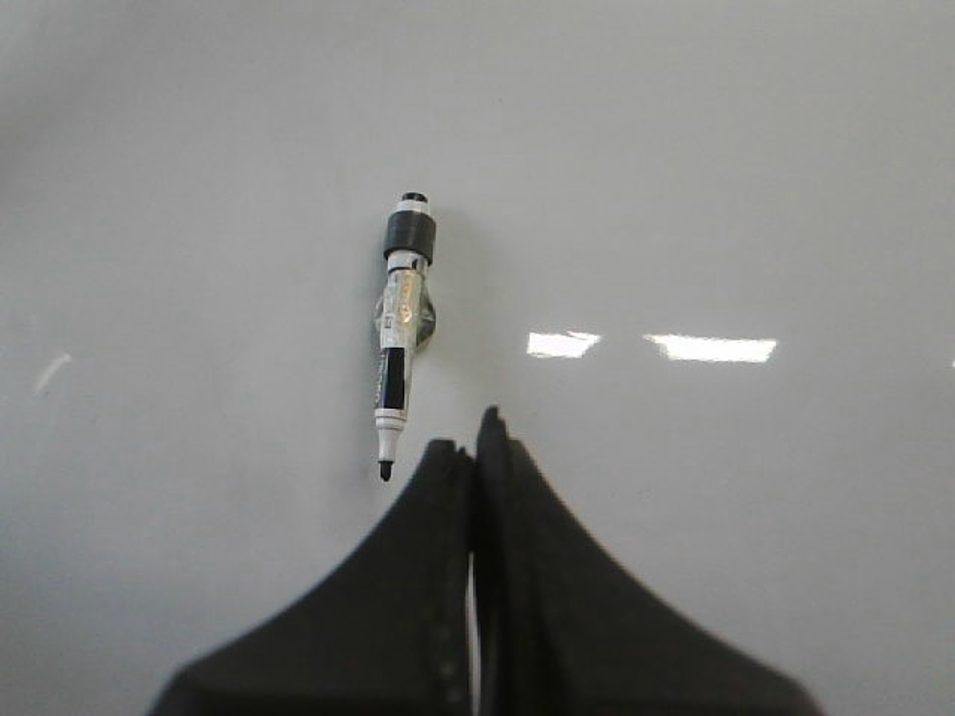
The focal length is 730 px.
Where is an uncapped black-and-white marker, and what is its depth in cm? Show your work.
Location: (399, 334)
Endpoints: (404, 429), (407, 193)
Size in the image = sqrt((407 - 404)^2 + (429 - 193)^2) = 236 px
True size: about 11.5 cm
Depth = focal length * true size / size in the image = 730 * 11.5 / 236 = 35.6 cm
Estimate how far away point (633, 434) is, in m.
0.356
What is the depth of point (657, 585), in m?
0.347
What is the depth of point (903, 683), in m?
0.340
